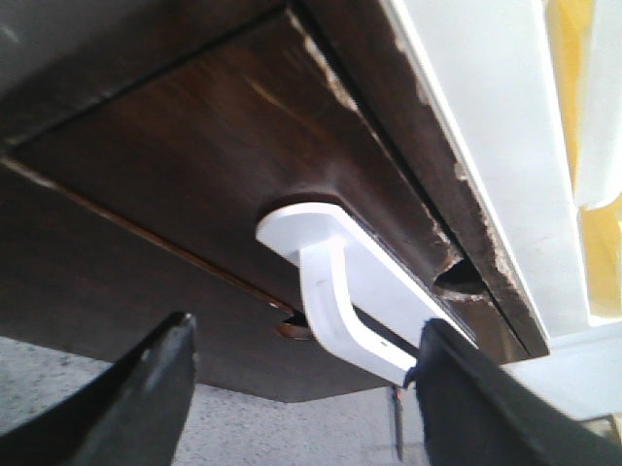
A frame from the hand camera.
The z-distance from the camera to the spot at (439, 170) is 13.6 centimetres.
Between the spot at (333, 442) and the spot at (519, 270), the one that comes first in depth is the spot at (519, 270).
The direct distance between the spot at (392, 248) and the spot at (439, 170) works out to 4.5 centimetres.
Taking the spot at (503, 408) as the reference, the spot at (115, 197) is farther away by 5.6 centimetres.
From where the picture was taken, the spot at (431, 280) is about 20.0 centimetres away.
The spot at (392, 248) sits 17.3 centimetres from the camera.
